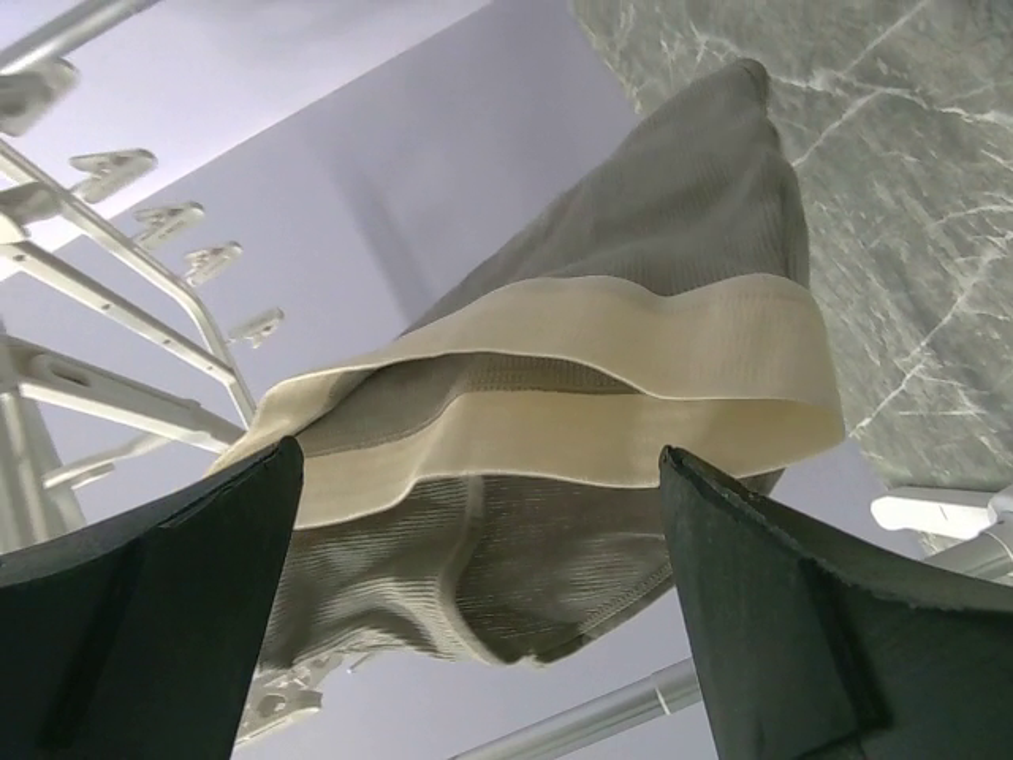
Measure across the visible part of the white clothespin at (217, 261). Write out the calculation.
True size ≈ 5.1 cm
Opposite edges: (185, 272), (239, 254)
Size in pixels = √((239 - 185)² + (272 - 254)²) = 57 px
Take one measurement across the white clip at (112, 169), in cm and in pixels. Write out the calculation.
True size ≈ 2.7 cm
Opposite edges: (111, 153), (115, 192)
Size in pixels = √((115 - 111)² + (192 - 153)²) = 39 px
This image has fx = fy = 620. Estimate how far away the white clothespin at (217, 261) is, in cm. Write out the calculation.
Distance = focal length · true size / size in pixels = 620 · 5.1 / 57 = 55.5 cm
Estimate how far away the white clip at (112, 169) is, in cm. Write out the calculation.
Distance = focal length · true size / size in pixels = 620 · 2.7 / 39 = 42.9 cm
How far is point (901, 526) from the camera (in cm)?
50.4
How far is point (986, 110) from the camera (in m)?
0.27
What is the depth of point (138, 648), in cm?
8.4
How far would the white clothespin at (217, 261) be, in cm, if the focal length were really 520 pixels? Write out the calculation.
Distance = focal length · true size / size in pixels = 520 · 5.1 / 57 = 46.5 cm
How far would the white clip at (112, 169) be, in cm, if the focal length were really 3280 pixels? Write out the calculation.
Distance = focal length · true size / size in pixels = 3280 · 2.7 / 39 = 227.1 cm
